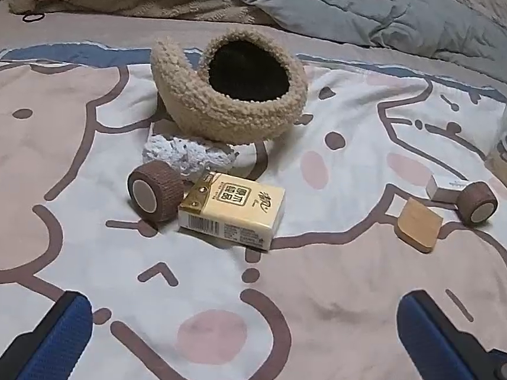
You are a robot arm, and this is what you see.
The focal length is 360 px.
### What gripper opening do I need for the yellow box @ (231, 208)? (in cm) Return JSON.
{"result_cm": 5.2}

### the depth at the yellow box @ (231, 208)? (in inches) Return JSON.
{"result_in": 10.7}

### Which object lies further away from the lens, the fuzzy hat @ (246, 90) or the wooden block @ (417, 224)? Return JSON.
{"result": "fuzzy hat"}

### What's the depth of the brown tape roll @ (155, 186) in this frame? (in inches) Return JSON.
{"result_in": 10.6}

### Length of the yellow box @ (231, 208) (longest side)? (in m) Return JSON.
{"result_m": 0.075}

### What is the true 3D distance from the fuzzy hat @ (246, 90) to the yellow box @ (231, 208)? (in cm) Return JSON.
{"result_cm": 17.0}

